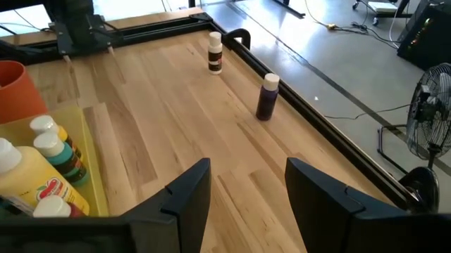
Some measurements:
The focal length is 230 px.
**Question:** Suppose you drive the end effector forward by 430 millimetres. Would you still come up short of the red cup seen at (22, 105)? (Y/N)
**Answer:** N

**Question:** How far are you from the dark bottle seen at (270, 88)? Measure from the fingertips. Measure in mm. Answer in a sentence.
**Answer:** The straight-line distance between the gripper tips and the dark bottle seen at (270, 88) is 329 millimetres.

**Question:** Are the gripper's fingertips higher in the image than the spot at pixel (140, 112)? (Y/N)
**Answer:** N.

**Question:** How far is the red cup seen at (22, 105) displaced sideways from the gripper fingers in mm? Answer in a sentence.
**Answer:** The sideways correction needed to align the end effector with the red cup seen at (22, 105) is 339 millimetres left.

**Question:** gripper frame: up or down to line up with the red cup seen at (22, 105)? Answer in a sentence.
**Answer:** In the gripper frame, the vertical direction toward the red cup seen at (22, 105) is down.

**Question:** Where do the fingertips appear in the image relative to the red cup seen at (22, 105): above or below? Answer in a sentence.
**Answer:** The fingertips appear below the red cup seen at (22, 105) in the image.

